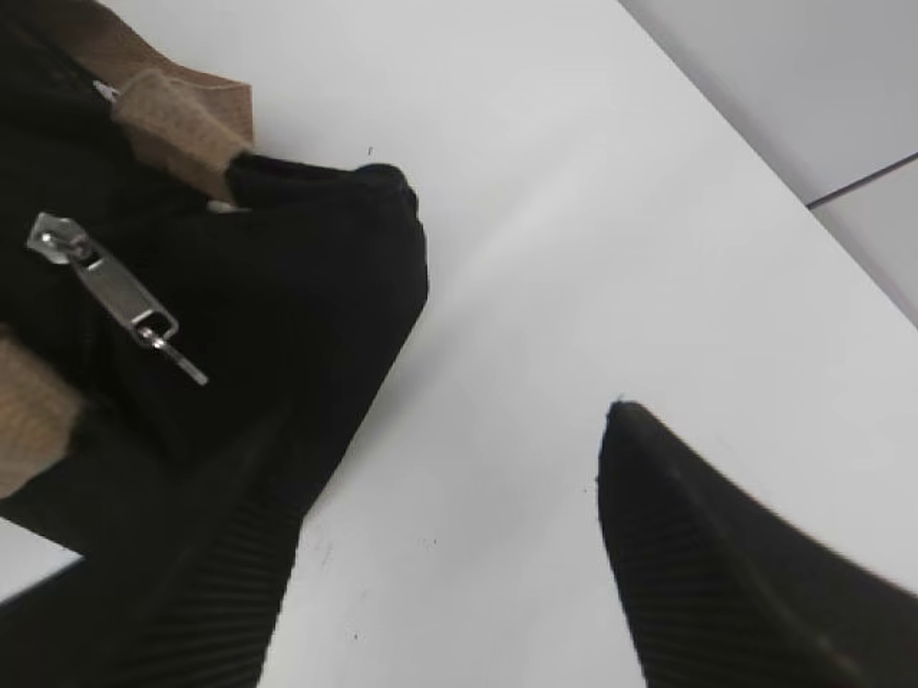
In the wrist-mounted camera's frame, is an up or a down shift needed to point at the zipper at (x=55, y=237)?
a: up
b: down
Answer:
a
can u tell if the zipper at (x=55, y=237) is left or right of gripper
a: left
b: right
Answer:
a
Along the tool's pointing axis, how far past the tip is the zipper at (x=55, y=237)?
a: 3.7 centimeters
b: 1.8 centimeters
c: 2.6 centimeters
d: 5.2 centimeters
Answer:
a
